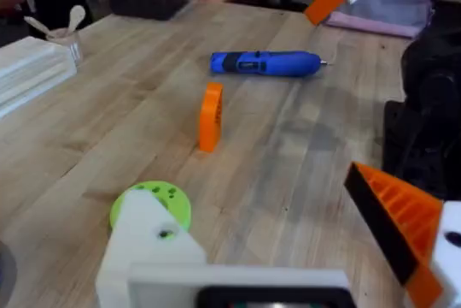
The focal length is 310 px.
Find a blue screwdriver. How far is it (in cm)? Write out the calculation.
Location: (271, 63)
Edges: (268, 51), (268, 74)
Size in pixels = 74 - 51 = 23 px
Real size ≈ 4.3 cm
Distance = focal length × real size / size in pixels = 310 × 4.3 / 23 = 58.0 cm
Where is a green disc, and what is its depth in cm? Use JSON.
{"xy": [167, 192], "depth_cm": 36.9}
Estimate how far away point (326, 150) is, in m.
0.451
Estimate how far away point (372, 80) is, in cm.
59.5
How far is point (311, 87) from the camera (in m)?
0.579
